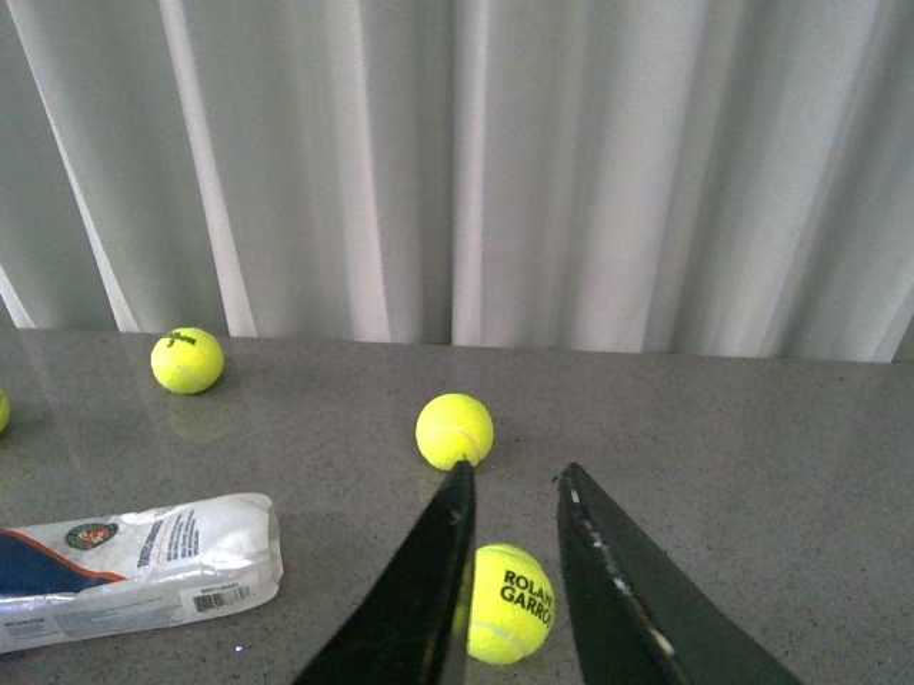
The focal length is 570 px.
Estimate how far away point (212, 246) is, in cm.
64.7
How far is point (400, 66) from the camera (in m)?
0.548
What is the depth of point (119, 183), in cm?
62.0
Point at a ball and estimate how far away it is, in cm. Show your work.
Pixel: (454, 431)
Edges: (416, 432), (493, 432)
Size in the image = 493 − 416 = 77 px
True size ≈ 6.6 cm
Distance = focal length × true size / size in the image = 570 × 6.6 / 77 = 48.9 cm
